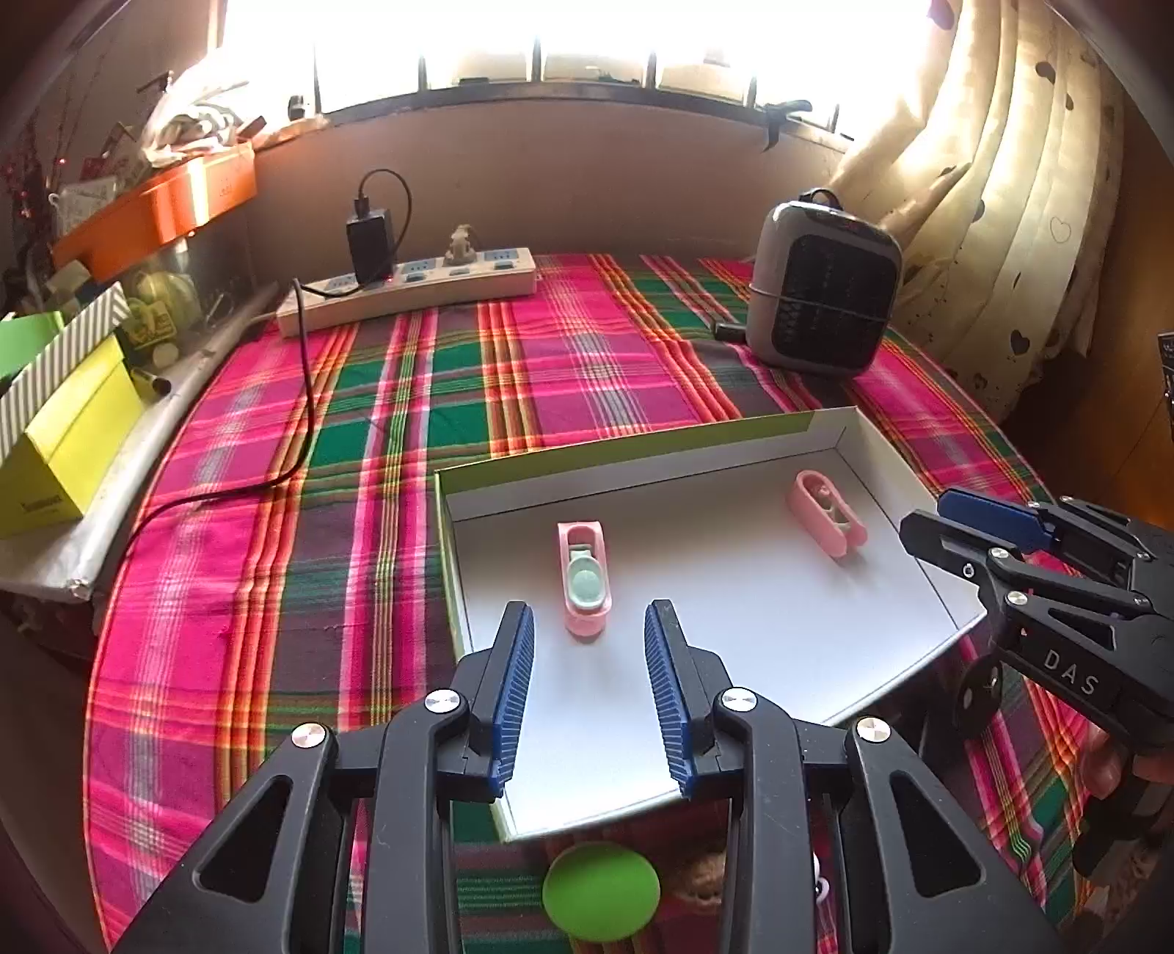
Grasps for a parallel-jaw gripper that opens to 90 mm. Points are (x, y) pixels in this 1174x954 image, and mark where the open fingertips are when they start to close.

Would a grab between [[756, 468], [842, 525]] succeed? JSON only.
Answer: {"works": false, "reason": "finger_hits_object"}

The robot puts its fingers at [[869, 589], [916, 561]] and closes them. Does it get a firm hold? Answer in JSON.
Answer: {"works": false, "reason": "misses"}

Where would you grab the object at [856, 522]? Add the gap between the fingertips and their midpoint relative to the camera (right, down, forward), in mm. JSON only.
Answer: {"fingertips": [[749, 489], [889, 550]], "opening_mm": 88, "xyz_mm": [124, 11, 216]}

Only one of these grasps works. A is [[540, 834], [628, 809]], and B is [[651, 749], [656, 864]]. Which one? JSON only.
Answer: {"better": "B", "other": "too_narrow"}

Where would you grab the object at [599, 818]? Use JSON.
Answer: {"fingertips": [[577, 783], [587, 862]]}

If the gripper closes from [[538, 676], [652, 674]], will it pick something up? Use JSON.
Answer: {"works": false, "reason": "misses"}

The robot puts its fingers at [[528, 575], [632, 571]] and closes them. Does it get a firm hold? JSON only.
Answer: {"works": true}

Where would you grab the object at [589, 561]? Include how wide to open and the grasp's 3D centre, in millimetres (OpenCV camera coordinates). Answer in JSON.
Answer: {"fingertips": [[535, 590], [629, 583]], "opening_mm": 39, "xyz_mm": [-2, 36, 185]}

